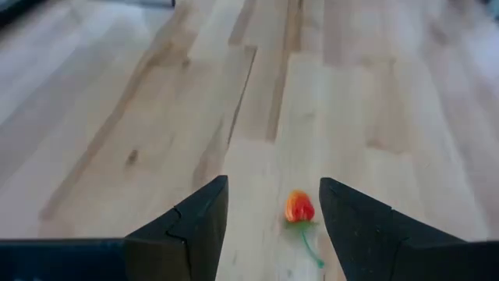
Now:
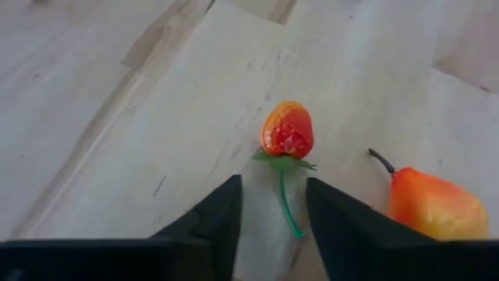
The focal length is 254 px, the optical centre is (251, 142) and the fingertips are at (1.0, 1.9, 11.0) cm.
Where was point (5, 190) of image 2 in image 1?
out of view
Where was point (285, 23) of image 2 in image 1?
[275, 140]
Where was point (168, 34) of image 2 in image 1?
[211, 164]
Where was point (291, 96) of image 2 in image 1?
[293, 185]
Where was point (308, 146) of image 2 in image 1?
[312, 212]
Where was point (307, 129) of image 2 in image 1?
[309, 203]
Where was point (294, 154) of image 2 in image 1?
[306, 218]
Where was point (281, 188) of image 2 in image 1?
[304, 240]
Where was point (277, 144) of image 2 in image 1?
[296, 215]
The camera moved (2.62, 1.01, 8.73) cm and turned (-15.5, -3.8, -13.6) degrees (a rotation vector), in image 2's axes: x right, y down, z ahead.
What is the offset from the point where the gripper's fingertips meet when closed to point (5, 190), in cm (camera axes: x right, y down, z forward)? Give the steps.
Match in image 1: out of view, so can't triangulate
Estimated depth ≈ 9.9 cm
Right of the camera ≈ -9.8 cm
Down from the camera ≈ 1.9 cm
Offset = (right, down, depth) − fingertips = (-9.8, 1.9, 9.9) − (1.0, 1.9, 11.0) = (-10.8, 0.0, -1.1) cm
Would the fingertips close on that exact spot? no
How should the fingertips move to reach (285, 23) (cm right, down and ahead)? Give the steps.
Match in image 1: (275, 140)
Lens distortion: small
Corrected for the turn = (275, 140) rotated by (15.5, 3.8, 13.6) degrees = (301, 78)
Shift in y = 78 − 23 = 55 px
Pixels from centre = 78 − 142 = -64 px
Depth = (focal length × move down − pixels from centre × move ahead) ÷ shift = (254 × 1.01 − (-64) × 8.73) ÷ 55 = (256.54 − (-558.72)) ÷ 55 = 815.26 ÷ 55 = 14.8 cm
Right of the camera = (x − centre x) × depth ÷ focal length = (285 − 251) × 14.8 ÷ 254 = 2.0 cm
Down from the camera = (y − centre y) × depth ÷ focal length = (23 − 142) × 14.8 ÷ 254 = -6.9 cm
Offset = (right, down, depth) − fingertips = (2.0, -6.9, 14.8) − (1.0, 1.9, 11.0) = (1.0, -8.8, 3.8) cm
Would the fingertips close on that exact spot? no
